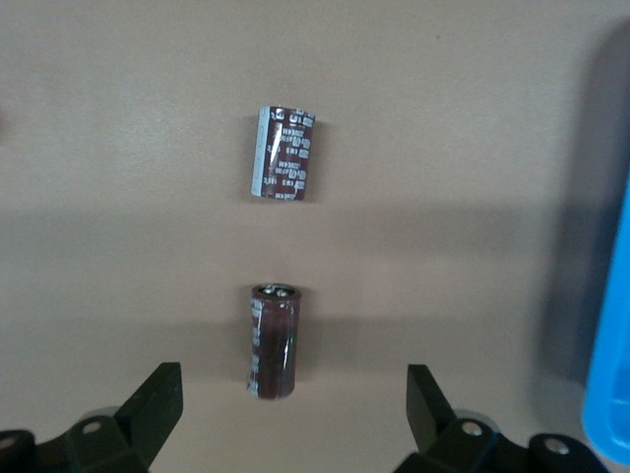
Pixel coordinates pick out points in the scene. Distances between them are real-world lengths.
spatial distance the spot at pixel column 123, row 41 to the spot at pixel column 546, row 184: 10.2 inches
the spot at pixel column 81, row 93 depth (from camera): 8.4 inches
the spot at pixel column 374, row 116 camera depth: 8.7 inches
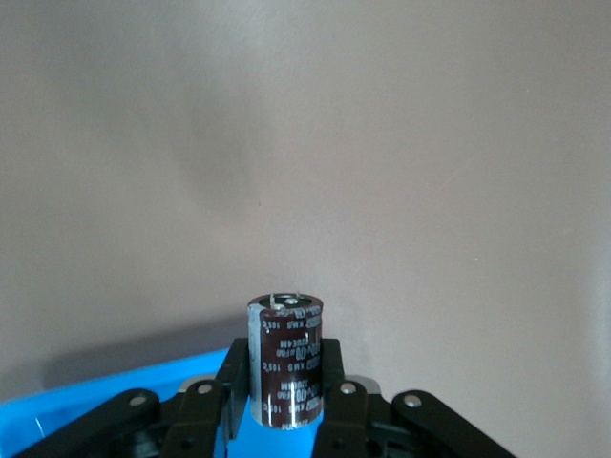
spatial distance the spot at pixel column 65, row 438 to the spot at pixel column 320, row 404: 3.3 inches
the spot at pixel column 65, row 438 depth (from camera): 3.7 inches
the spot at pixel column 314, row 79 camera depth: 10.9 inches
